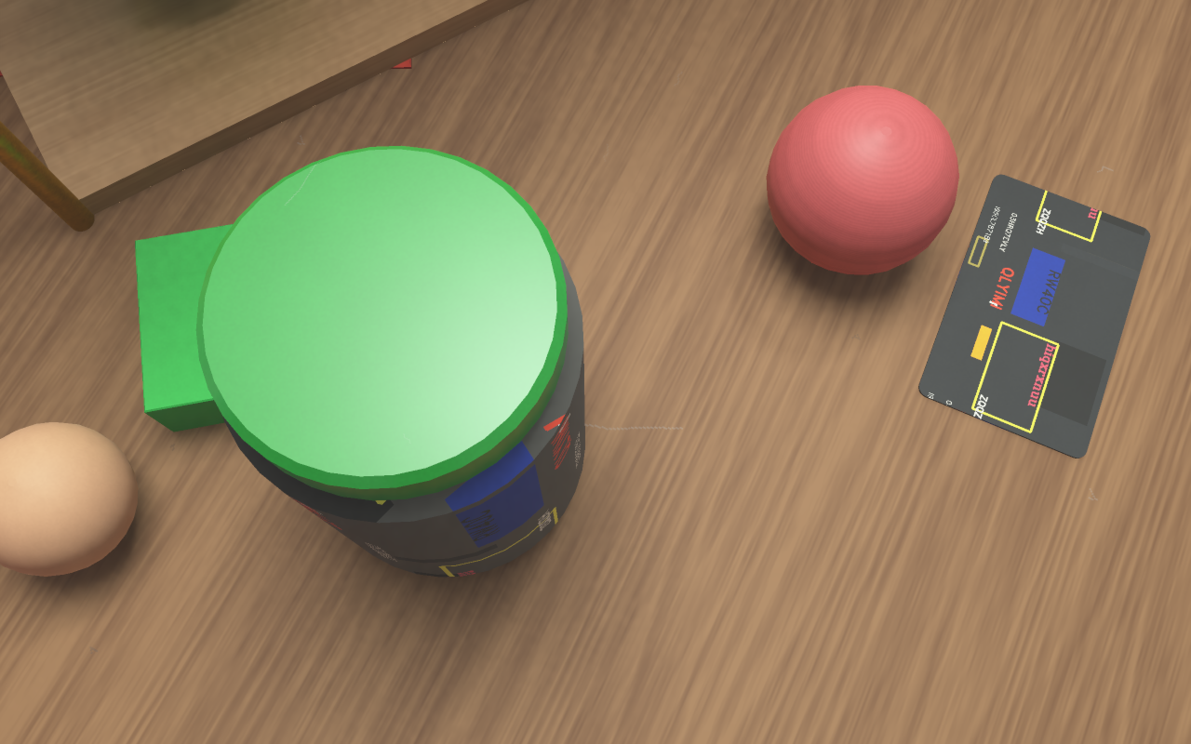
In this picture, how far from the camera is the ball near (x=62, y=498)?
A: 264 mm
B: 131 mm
A
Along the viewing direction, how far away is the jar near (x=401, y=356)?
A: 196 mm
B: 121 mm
A
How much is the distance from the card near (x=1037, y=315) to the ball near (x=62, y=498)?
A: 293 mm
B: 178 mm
A
